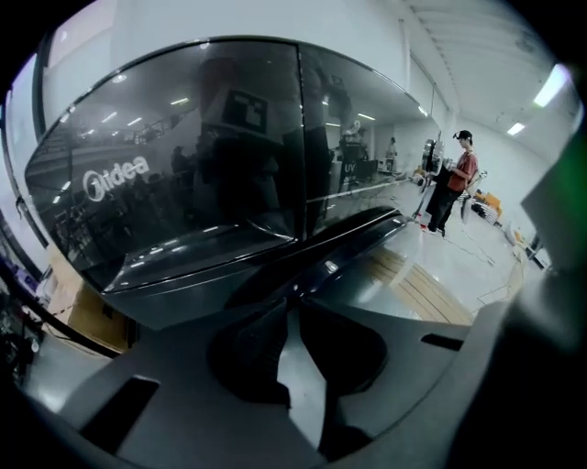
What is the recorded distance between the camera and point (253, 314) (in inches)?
2.61

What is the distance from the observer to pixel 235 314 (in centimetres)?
6.4

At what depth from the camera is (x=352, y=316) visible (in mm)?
64
